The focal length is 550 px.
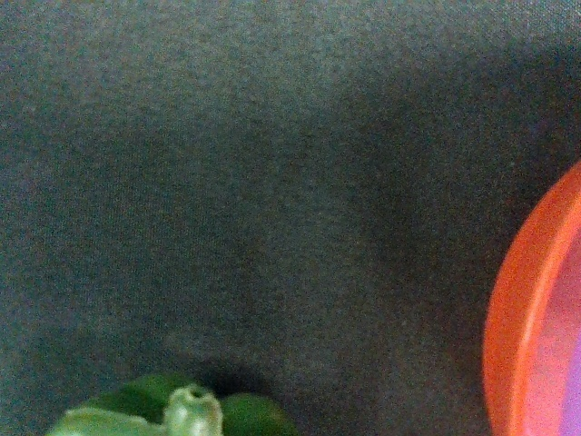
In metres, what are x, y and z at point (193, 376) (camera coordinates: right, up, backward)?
(-0.021, -0.033, -0.117)

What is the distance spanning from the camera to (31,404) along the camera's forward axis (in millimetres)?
118

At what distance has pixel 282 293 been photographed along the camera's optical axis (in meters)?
0.117

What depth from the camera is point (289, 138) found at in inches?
4.61

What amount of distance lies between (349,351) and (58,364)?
0.202ft

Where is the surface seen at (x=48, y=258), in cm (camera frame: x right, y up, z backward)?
(-5.1, -0.8, -11.8)

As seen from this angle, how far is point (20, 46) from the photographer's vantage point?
0.387 feet

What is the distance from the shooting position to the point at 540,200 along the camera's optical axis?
0.115 m

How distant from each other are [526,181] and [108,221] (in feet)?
0.290

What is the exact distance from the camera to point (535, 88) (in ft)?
0.381

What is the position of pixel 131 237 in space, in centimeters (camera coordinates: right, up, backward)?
(-3.4, -0.4, -11.8)

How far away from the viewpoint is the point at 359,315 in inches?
4.60

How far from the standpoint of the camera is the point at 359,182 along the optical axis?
0.117m

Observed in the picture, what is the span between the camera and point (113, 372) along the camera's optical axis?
118 mm

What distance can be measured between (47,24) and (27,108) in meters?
0.018

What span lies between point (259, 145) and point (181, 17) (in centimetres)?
3.1

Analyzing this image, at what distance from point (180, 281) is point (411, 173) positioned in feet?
0.177
